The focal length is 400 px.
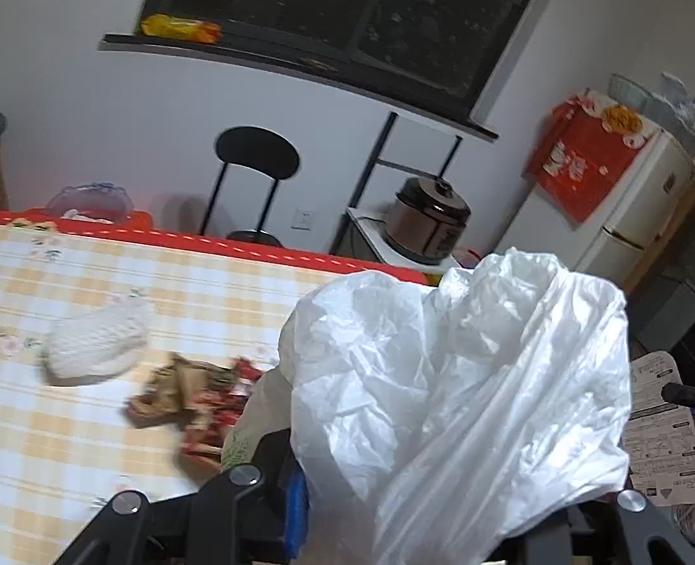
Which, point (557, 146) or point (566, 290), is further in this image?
point (557, 146)

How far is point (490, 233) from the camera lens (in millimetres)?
2003

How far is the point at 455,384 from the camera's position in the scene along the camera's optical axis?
0.255ft

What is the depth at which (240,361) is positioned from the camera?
372 millimetres

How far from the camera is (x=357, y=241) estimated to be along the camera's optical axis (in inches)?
59.99

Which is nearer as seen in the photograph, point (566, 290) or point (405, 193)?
point (566, 290)

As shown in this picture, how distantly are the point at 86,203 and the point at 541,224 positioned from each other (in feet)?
5.99

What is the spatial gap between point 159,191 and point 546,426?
142.2cm

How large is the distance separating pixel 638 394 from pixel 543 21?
64.22 inches

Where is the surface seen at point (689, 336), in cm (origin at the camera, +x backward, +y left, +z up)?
(-224.9, -271.0, -39.4)

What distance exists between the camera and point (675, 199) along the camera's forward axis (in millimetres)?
1303

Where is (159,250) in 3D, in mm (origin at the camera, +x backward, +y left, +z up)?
(-534, 277, 50)

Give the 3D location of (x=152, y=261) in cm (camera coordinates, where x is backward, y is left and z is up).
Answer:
(-50.9, 27.5, 3.2)

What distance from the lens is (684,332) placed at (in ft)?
7.53

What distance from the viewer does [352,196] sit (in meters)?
1.59

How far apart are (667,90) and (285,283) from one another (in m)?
1.69

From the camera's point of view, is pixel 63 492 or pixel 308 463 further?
pixel 63 492

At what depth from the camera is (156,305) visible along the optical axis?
45.2cm

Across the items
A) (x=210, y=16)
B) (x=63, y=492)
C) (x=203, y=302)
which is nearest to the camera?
(x=63, y=492)

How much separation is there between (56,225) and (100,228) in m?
0.08

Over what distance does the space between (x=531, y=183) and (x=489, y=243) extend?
407 mm

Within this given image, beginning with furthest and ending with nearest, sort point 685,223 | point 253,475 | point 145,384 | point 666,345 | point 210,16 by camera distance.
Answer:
point 666,345, point 685,223, point 210,16, point 145,384, point 253,475

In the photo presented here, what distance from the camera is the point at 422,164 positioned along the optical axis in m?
1.58
